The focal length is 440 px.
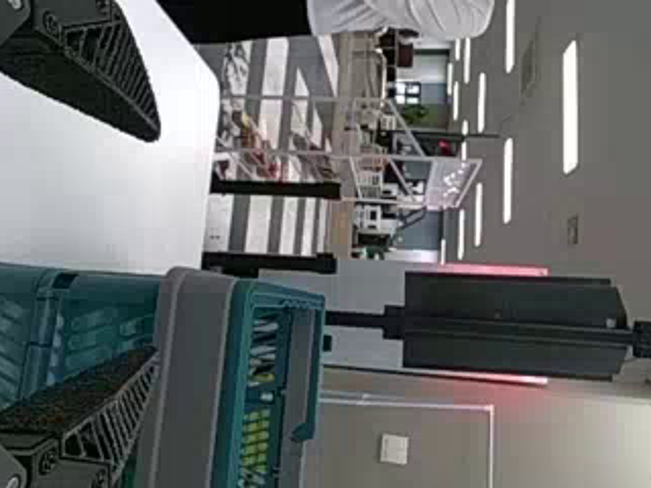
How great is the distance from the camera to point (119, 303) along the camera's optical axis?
290mm

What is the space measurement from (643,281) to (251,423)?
9.751 ft

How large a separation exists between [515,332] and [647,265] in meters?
1.910

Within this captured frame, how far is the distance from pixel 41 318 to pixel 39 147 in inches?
7.84

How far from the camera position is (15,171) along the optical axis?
15.13 inches

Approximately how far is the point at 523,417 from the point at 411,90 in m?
4.508

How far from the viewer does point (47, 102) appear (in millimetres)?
419

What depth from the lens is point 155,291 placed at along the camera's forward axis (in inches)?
11.23

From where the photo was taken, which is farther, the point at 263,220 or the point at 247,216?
the point at 263,220

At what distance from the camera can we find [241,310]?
27.7cm

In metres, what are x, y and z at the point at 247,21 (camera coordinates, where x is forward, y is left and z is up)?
(1.290, 0.230, 0.656)

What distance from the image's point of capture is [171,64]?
0.641 m

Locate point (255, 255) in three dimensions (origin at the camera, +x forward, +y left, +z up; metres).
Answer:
(1.853, 0.293, -0.047)

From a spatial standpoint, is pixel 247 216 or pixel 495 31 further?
pixel 495 31

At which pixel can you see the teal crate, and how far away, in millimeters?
(196, 375), 270 millimeters

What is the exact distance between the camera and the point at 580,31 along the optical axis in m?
4.013

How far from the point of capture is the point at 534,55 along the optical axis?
510.7cm

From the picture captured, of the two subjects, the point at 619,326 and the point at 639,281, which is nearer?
the point at 619,326
